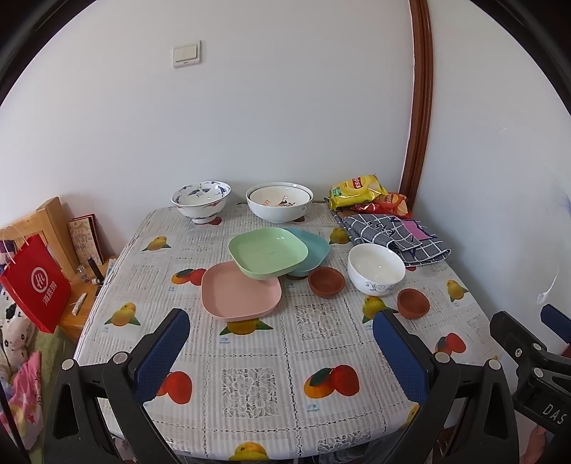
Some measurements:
Operator: Give me the range from the camera to the pink square plastic plate located at (x=240, y=295). Measure in centimetres. Number only.
Robot: 40.3
Operator: Which of point (x=330, y=198) and point (x=316, y=267) is the camera farther from?
Robot: point (x=330, y=198)
Operator: Farther one, point (x=221, y=385) or the green square plastic plate located at (x=268, y=254)?
Robot: green square plastic plate located at (x=268, y=254)
Operator: what depth is point (x=156, y=322) at
Measure in centimetres. Number only.
Robot: 34.2
